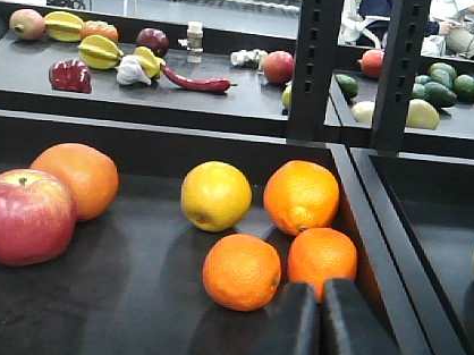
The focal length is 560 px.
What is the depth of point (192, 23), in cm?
139.2
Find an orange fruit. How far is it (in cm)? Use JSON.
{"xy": [89, 172], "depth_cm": 62.8}
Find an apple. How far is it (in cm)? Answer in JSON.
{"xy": [23, 213], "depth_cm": 52.5}
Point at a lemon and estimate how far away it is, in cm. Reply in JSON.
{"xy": [214, 189], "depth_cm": 64.1}
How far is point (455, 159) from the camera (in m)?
0.845
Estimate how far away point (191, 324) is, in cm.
51.9
